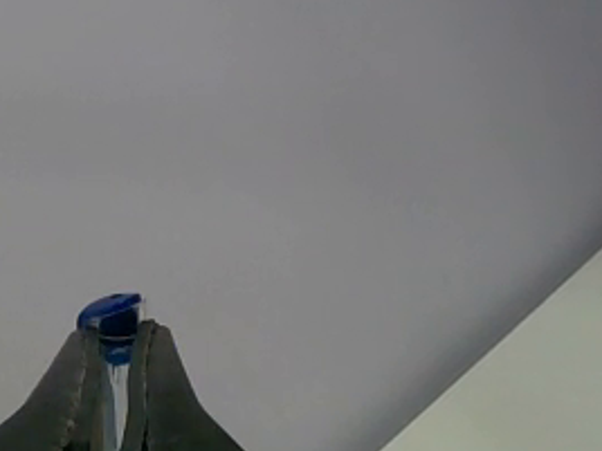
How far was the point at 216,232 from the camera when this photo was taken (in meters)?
0.66

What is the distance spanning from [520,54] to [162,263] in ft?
1.06

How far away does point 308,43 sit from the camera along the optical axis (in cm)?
66.5

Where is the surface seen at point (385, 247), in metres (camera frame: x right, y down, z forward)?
(0.063, 0.018, 0.716)

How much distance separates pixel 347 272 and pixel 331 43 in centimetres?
17.6

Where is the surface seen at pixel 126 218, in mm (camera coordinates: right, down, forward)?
(-127, -5, 635)

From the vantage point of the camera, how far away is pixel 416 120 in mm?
707

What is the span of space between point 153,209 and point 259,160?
0.286 ft

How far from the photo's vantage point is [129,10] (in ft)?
2.01

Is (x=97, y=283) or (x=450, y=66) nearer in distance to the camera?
(x=97, y=283)

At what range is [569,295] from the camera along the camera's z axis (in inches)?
28.99

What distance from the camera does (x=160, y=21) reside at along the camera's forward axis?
24.46 inches

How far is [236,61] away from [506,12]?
0.22 metres

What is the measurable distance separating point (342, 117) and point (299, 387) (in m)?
0.21

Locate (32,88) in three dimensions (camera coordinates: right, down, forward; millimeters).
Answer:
(-185, -95, 595)

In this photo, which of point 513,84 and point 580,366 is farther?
point 513,84

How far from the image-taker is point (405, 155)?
2.327 feet

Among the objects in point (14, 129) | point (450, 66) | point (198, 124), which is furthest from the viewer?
point (450, 66)

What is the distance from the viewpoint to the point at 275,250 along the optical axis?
682mm

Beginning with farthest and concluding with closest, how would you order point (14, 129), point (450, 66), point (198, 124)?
point (450, 66), point (198, 124), point (14, 129)

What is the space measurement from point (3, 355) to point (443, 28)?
16.22 inches

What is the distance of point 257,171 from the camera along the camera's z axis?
66.7 cm

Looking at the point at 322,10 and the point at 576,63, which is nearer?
the point at 322,10
